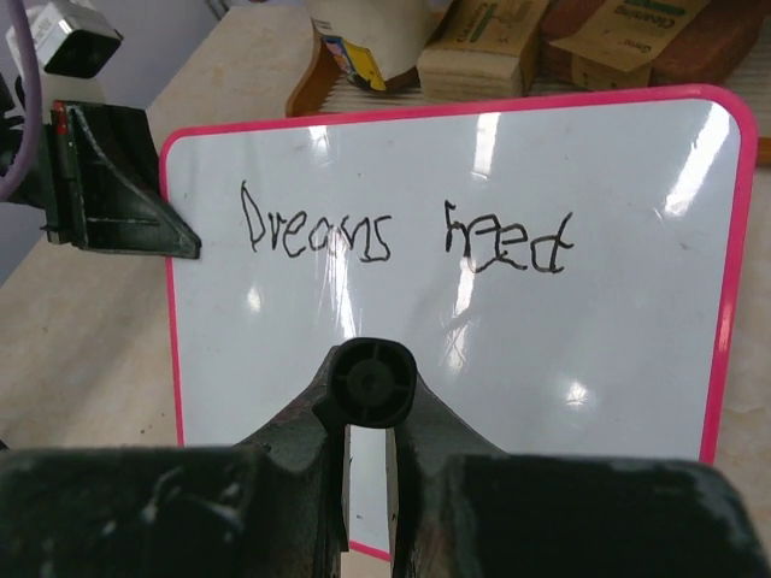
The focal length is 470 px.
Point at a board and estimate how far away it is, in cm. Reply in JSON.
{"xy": [545, 246], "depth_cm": 23.7}
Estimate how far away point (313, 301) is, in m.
0.298
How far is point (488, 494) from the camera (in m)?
0.033
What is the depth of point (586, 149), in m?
0.224
